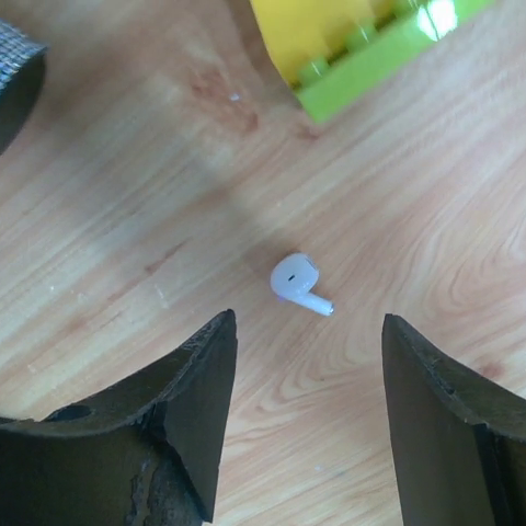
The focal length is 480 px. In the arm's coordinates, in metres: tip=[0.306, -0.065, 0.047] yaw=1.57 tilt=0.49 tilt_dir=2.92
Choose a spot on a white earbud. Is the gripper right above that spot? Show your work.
White earbud: at (294, 276)
Going straight down, the gripper lands at: (300, 280)
Offset right in the picture ≈ -0.002 m
Offset up in the picture ≈ 0.002 m
Picture right, in the arm's axes = (cos(yaw), sin(yaw)) = (cos(1.57), sin(1.57)) = (0.001, 1.000)
Picture up, in the arm's axes = (-sin(yaw), cos(yaw)) = (-1.000, 0.001)
Move = offset right * picture right + offset up * picture up = -0.002 * (0.001, 1.000) + 0.002 * (-1.000, 0.001) = (-0.002, -0.002) m
Target = tip + move = (0.306, -0.065) + (-0.002, -0.002) = (0.304, -0.067) m
Length of the move = sqrt((-0.002)^2 + (-0.002)^2) = 0.003 m
Lined up (within 0.02 m)? 0.003 < 0.02, so yes
